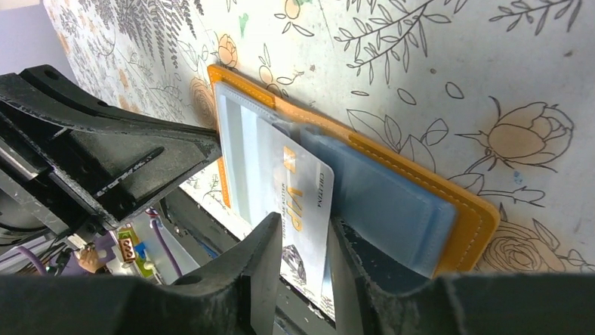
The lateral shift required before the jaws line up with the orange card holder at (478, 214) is 2.1 inches to the right.
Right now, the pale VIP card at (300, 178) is 0.7 inches from the gripper tips.
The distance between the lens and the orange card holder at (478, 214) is 3.9 inches.
